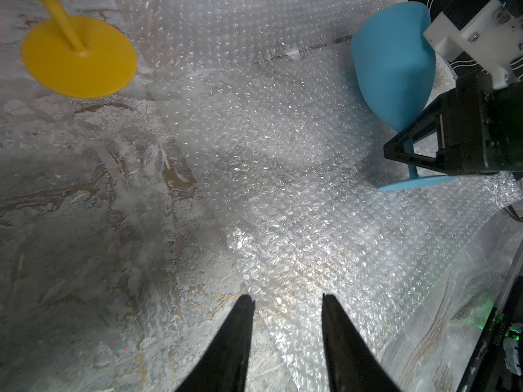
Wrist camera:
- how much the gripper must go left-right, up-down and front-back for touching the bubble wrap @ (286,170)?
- It needs 0.4 cm left, 0.1 cm up and 14.7 cm forward.
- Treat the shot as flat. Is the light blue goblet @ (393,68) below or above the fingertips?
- The light blue goblet @ (393,68) appears above the fingertips in the shot.
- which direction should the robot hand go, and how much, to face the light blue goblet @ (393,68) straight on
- The move is 10.5 cm right and 8.9 cm up.
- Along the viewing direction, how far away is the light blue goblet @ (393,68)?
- Its depth is about 22.5 cm.
